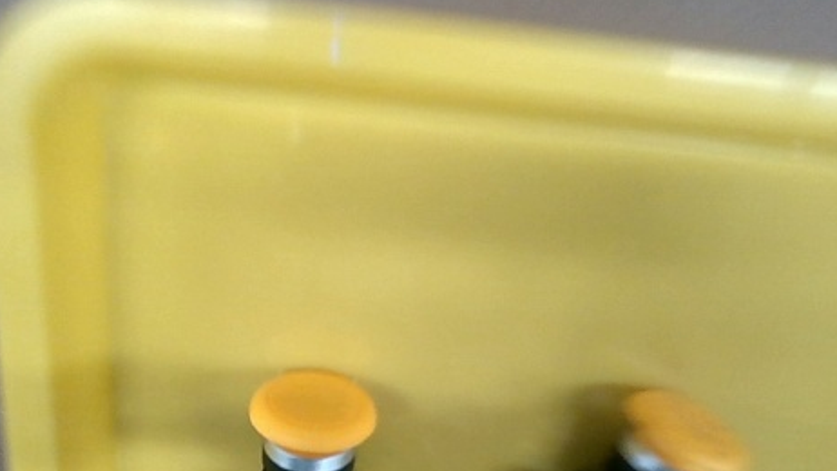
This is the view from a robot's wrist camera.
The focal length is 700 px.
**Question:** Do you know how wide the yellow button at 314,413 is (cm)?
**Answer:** 3.9 centimetres

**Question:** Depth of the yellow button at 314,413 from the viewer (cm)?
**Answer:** 21.8 centimetres

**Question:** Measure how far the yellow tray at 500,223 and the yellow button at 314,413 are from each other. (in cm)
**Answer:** 8.3 centimetres

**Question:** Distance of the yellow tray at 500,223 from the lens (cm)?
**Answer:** 21.9 centimetres

